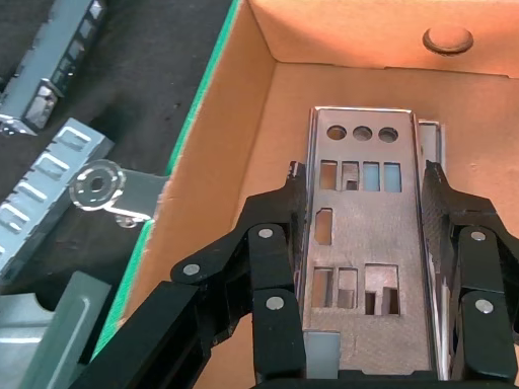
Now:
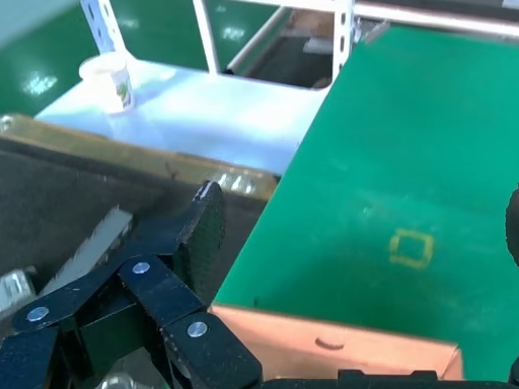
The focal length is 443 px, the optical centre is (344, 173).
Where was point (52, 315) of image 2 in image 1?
on the gripper
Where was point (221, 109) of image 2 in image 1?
out of view
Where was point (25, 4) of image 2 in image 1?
out of view
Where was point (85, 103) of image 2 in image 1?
out of view
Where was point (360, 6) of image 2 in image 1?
out of view
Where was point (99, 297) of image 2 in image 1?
on the gripper
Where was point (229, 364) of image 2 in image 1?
on the gripper
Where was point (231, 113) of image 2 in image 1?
out of view
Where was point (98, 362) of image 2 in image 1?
on the gripper
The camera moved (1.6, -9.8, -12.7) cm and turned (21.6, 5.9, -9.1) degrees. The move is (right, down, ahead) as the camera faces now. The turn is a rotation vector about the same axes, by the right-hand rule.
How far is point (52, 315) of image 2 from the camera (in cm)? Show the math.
Same point in image 1: it moves with the camera, so can't triangulate
Depth ~ 9.4 cm
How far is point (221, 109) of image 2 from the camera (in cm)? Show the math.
Same point in image 1: out of view, so can't triangulate
Depth ~ 74.9 cm
